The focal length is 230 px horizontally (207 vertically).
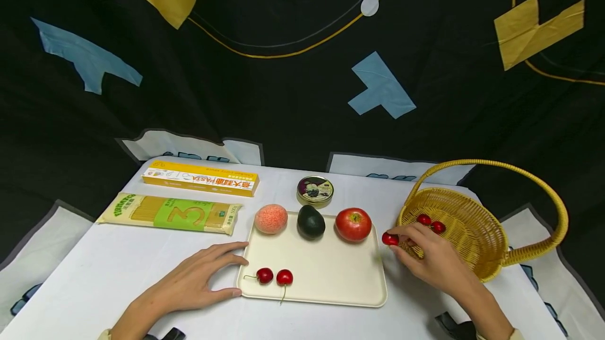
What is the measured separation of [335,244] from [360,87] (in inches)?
15.43

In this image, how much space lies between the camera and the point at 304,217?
52.5 cm

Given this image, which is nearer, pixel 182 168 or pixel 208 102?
pixel 208 102

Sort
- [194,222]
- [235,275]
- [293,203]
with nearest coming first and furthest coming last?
[235,275]
[194,222]
[293,203]

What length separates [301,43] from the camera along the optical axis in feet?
1.309

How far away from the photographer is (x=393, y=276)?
49.7 cm

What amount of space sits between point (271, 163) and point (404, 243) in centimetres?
42.6

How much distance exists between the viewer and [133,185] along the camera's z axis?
58.0 cm

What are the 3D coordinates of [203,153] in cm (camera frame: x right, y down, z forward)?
(-31.0, -5.2, 67.3)

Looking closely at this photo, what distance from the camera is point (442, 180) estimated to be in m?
0.719

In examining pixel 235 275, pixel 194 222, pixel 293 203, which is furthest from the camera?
pixel 293 203

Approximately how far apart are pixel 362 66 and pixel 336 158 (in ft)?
0.950

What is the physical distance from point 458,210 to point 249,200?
566mm

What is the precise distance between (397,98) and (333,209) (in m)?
0.346

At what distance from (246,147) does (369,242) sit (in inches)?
17.16

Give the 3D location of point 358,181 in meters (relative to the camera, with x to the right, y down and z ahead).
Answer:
(0.150, 0.043, 0.698)

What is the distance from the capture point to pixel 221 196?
1.902ft

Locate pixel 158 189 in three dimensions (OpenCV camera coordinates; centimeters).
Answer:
(-37.3, 5.5, 57.0)

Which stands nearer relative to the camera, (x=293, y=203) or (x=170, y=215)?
(x=170, y=215)

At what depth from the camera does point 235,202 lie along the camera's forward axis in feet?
1.890

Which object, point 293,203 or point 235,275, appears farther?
point 293,203

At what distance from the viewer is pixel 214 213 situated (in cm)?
53.4

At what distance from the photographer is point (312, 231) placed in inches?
20.35
